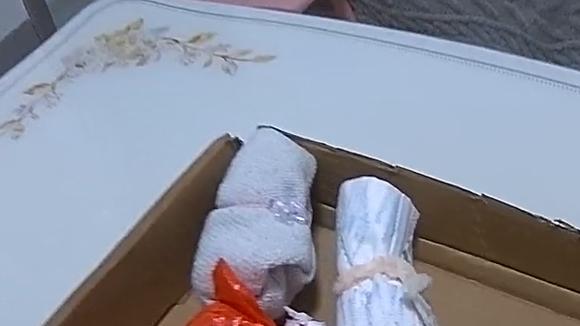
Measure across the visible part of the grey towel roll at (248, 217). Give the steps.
Actual size ≈ 4.6 cm
Edge pixels: (211, 209), (312, 232)
Size in the image = √((312 − 211)² + (232 − 209)²) = 104 px
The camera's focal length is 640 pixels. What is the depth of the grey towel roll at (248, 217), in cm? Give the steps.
Depth = focal length × actual size ÷ size in the image = 640 × 4.6 ÷ 104 = 28.3 cm
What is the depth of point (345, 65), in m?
0.431
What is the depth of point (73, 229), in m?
0.371
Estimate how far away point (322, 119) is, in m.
0.396
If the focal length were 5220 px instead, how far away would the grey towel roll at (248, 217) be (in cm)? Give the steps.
Depth = focal length × actual size ÷ size in the image = 5220 × 4.6 ÷ 104 = 230.9 cm
